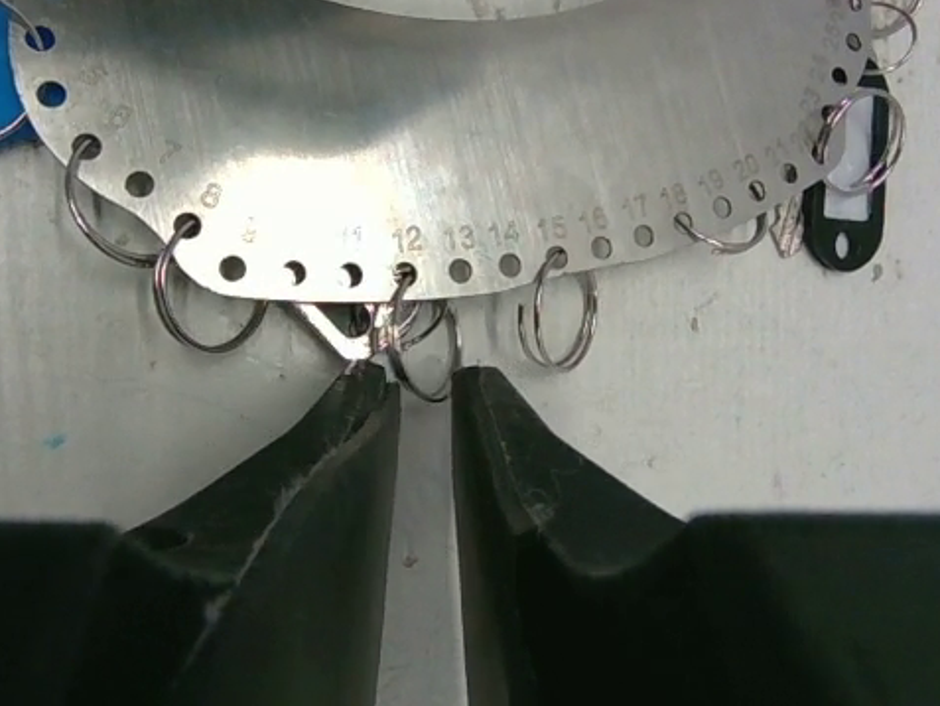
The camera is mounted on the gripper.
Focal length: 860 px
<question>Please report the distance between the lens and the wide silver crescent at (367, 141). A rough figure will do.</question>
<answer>about 152 mm</answer>
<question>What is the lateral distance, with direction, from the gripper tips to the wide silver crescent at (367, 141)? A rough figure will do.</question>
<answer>left by 10 mm</answer>
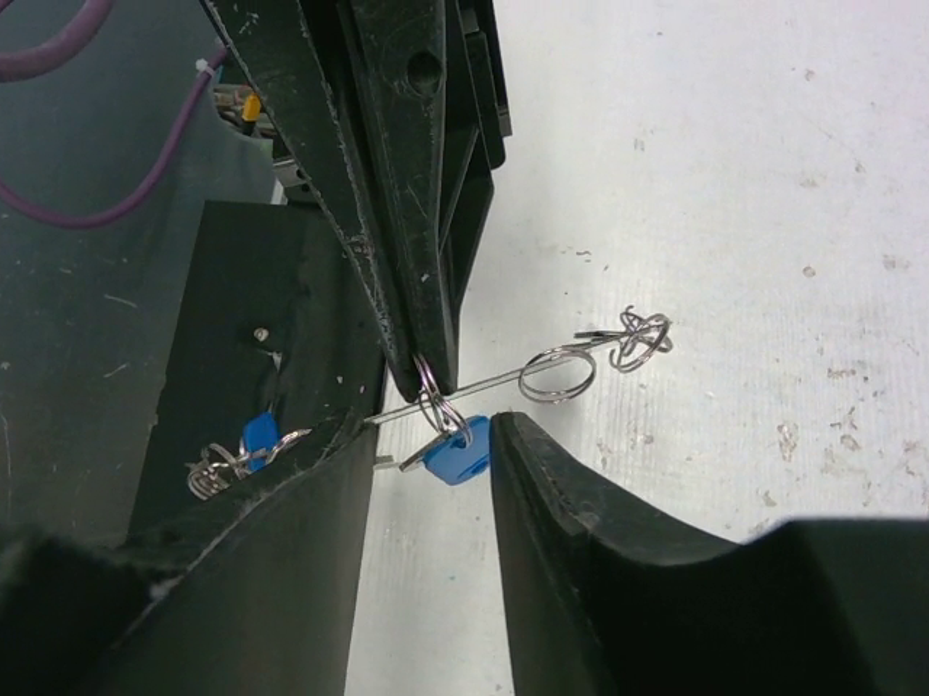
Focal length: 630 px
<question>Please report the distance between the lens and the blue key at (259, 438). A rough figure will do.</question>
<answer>about 370 mm</answer>
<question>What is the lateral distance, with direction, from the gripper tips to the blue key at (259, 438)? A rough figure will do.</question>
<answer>left by 103 mm</answer>
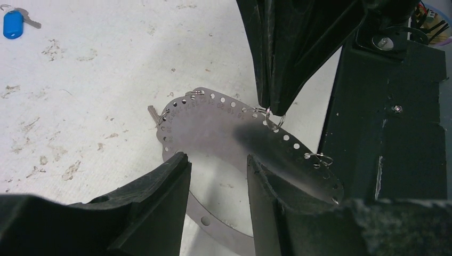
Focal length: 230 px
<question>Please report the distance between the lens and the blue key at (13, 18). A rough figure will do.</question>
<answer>about 306 mm</answer>
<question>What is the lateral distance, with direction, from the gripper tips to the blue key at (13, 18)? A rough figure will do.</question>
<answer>left by 280 mm</answer>
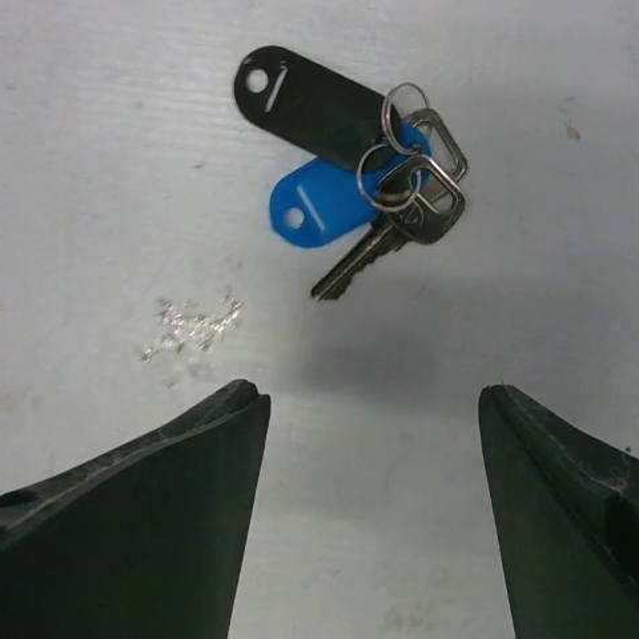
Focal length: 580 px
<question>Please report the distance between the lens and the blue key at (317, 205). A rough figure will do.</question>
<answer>about 163 mm</answer>
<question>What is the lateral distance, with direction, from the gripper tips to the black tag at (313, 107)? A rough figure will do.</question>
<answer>left by 15 mm</answer>
